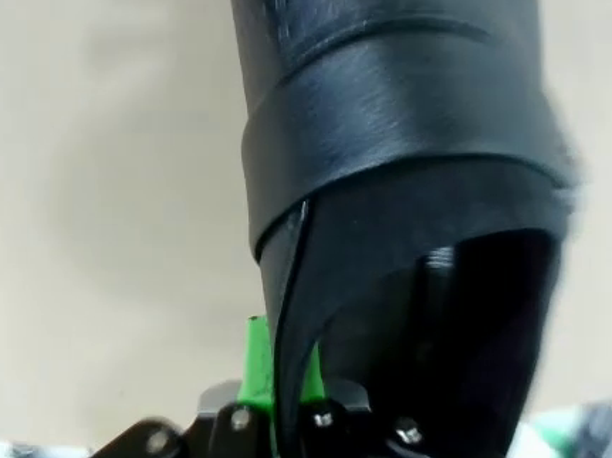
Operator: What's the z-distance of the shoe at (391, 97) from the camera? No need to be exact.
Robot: About 4 in from the camera.
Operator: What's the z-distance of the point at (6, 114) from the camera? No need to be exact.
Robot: About 8 in from the camera.
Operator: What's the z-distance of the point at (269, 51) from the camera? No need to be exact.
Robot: About 4 in from the camera.
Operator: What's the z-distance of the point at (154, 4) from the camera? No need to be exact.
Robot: About 8 in from the camera.
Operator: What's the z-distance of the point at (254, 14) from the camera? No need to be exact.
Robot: About 4 in from the camera.
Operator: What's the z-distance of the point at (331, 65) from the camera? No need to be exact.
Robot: About 4 in from the camera.
